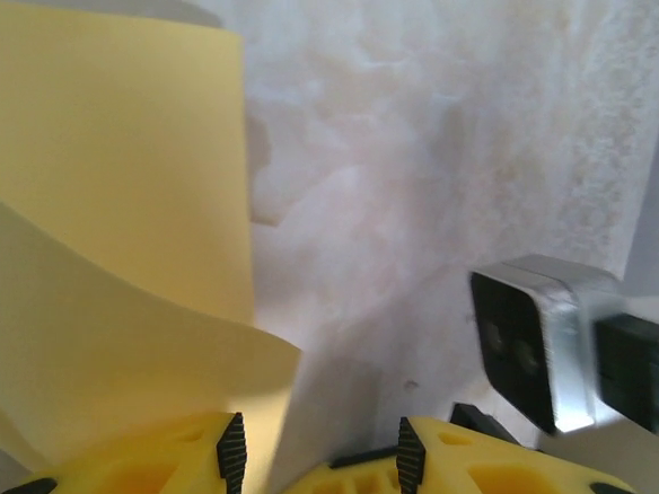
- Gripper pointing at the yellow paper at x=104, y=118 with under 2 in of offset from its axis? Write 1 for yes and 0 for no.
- 0
